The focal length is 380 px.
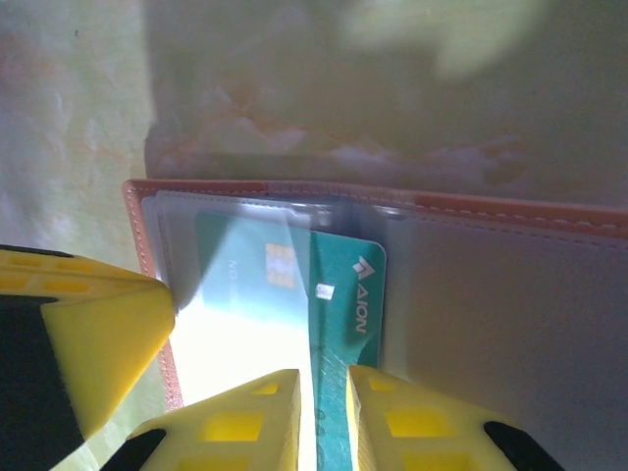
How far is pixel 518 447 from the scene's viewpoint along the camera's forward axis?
5.7cm

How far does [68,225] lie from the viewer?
16.6 cm

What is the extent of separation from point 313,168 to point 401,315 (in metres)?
0.04

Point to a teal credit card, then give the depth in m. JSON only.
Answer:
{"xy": [345, 294], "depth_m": 0.088}

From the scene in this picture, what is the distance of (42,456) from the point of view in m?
0.09

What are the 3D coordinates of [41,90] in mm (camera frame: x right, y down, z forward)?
(-107, -57, 147)

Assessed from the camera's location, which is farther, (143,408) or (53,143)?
(143,408)

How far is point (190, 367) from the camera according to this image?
0.452ft

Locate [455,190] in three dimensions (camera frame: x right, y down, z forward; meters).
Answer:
(0.030, -0.010, 0.082)

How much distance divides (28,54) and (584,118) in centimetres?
18.2

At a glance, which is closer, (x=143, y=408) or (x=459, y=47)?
(x=459, y=47)

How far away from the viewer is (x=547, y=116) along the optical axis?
7.0 cm

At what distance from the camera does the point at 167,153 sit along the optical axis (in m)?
0.12

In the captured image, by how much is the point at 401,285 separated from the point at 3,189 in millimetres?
204

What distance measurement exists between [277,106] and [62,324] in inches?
2.82

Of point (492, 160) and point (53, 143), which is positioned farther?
point (53, 143)

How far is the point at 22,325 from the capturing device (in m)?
0.08

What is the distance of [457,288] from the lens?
85 mm
